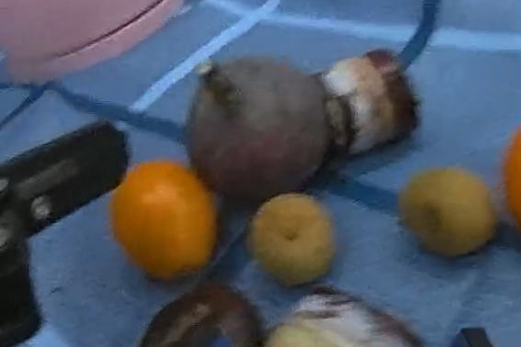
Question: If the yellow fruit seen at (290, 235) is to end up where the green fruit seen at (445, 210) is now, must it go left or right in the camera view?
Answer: right

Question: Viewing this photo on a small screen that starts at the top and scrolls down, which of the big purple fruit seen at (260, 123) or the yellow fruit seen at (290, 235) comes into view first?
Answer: the big purple fruit

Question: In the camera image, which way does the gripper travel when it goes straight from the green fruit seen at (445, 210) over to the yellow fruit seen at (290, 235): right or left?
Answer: left

